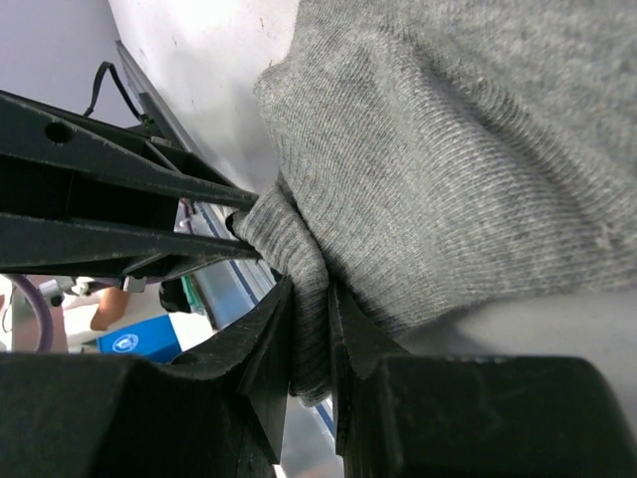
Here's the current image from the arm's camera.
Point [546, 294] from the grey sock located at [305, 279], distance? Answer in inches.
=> 3.0 inches
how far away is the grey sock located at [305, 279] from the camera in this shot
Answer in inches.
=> 5.1 inches
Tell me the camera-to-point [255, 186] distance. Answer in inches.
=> 8.6 inches
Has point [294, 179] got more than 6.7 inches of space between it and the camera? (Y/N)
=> N
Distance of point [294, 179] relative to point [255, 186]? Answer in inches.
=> 3.7 inches
